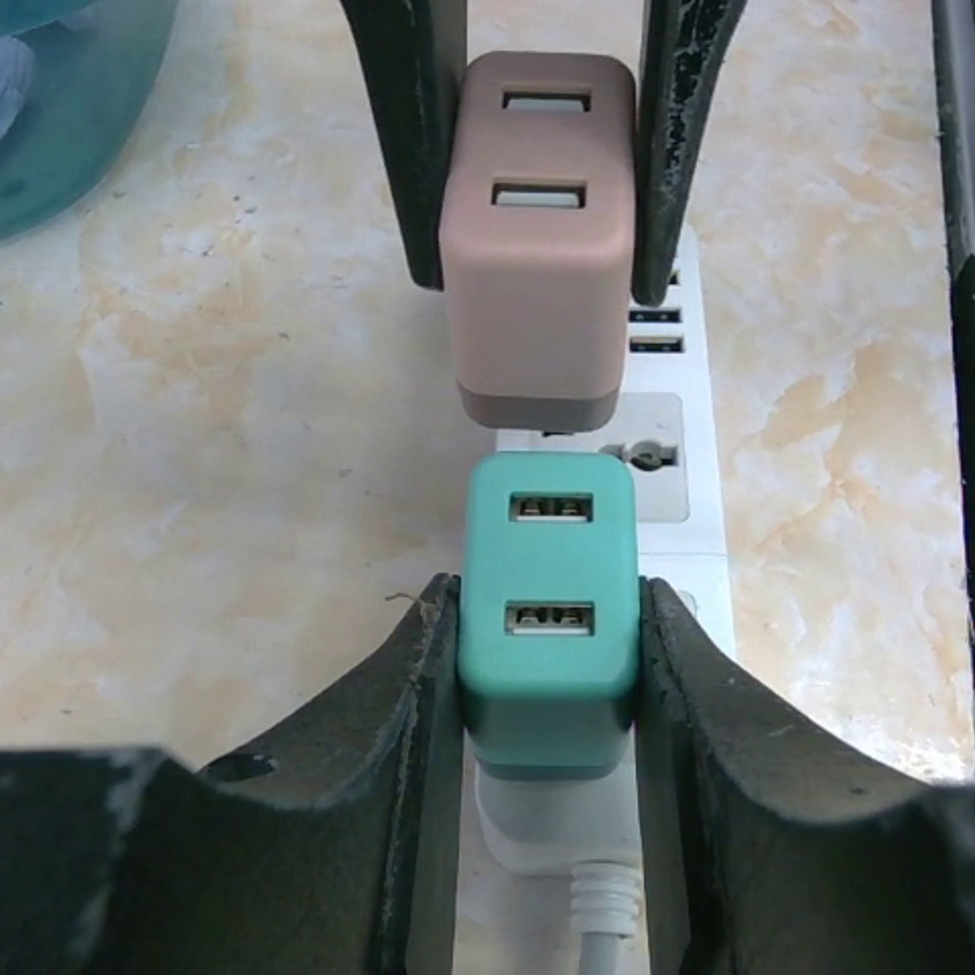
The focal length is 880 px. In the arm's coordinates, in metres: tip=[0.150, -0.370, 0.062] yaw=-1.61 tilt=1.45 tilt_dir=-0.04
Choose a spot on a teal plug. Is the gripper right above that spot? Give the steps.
Teal plug: at (553, 567)
Spot straight below the gripper: (552, 601)
Error right in the image ≈ 0.000 m
Error up in the image ≈ -0.007 m, ignoring height (the point only appears above the landing spot because of the viewpoint)
Image right, in the arm's axes = (cos(yaw), sin(yaw)) = (cos(-1.61), sin(-1.61)) = (-0.039, -0.999)
Image up, in the arm's axes = (-sin(yaw), cos(yaw)) = (0.999, -0.039)
Move = error right * image right + error up * image up = 0.000 * (-0.039, -0.999) + (-0.007) * (0.999, -0.039) = (-0.007, 0.000) m
Goal = tip + move = (0.150, -0.370) + (-0.007, 0.000) = (0.143, -0.370) m
Distance to move = sqrt((-0.007)^2 + 0.000^2) = 0.007 m
Lined up (within 0.02 m)? 0.007 < 0.02, so yes
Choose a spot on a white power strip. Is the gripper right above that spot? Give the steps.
White power strip: at (661, 431)
Spot straight below the gripper: (552, 601)
Error right in the image ≈ 0.027 m
Error up in the image ≈ 0.070 m
Image right, in the arm's axes = (cos(yaw), sin(yaw)) = (cos(-1.61), sin(-1.61)) = (-0.039, -0.999)
Image up, in the arm's axes = (-sin(yaw), cos(yaw)) = (0.999, -0.039)
Move = error right * image right + error up * image up = 0.027 * (-0.039, -0.999) + 0.070 * (0.999, -0.039) = (0.069, -0.030) m
Goal = tip + move = (0.150, -0.370) + (0.069, -0.030) = (0.219, -0.400) m
Distance to move = sqrt(0.069^2 + (-0.030)^2) = 0.075 m
Lined up (within 0.02 m)? 0.075 >= 0.02, so no
